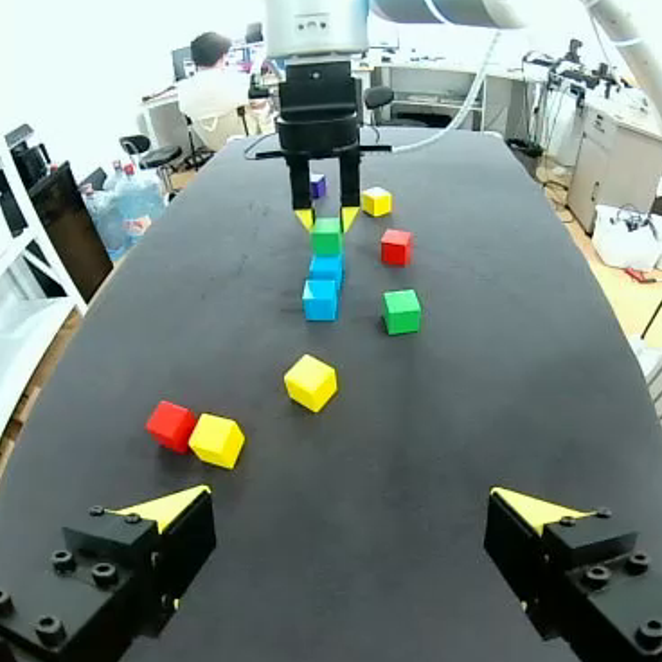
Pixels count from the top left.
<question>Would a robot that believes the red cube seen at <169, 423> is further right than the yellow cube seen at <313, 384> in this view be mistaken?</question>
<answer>yes</answer>
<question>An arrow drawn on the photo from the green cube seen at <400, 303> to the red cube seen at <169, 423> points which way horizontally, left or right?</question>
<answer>left</answer>
